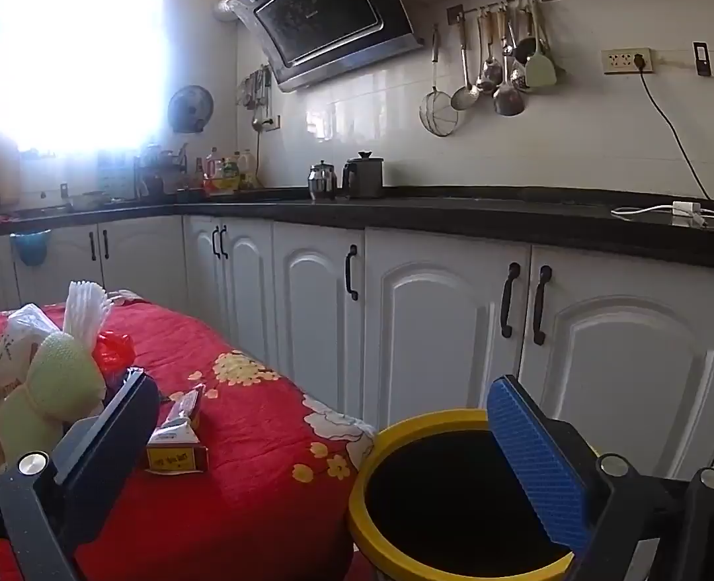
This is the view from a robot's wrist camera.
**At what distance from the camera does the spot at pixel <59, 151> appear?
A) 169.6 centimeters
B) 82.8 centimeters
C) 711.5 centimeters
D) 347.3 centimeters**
A

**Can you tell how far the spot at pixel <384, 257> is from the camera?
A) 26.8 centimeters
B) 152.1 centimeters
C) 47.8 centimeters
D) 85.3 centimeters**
D

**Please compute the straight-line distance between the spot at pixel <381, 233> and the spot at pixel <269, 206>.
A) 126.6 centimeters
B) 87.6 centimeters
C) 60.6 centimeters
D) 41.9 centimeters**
D

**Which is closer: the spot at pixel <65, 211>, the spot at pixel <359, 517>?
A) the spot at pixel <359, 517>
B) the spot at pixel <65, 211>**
A

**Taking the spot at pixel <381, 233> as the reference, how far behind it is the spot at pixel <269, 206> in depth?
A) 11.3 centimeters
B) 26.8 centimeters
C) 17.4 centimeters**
B

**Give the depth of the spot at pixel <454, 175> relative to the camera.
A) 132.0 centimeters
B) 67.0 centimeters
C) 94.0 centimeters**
A

